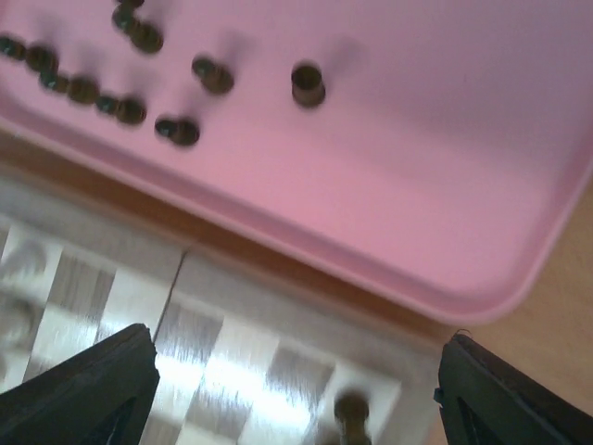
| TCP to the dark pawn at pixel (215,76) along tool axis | 106 millimeters |
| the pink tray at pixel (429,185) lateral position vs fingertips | Right 65 millimeters |
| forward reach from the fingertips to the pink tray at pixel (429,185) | 104 millimeters |
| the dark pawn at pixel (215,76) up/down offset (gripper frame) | Up 60 millimeters |
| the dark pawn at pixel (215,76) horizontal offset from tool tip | Left 40 millimeters |
